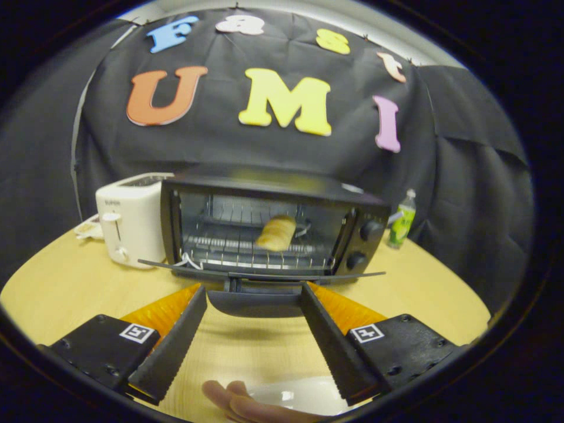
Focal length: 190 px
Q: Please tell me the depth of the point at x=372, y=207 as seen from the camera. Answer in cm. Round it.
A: Roughly 26 centimetres
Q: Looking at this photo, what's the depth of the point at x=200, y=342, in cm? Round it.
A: Roughly 17 centimetres
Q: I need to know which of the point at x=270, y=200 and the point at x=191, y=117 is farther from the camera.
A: The point at x=191, y=117
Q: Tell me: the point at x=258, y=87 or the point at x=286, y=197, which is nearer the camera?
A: The point at x=286, y=197
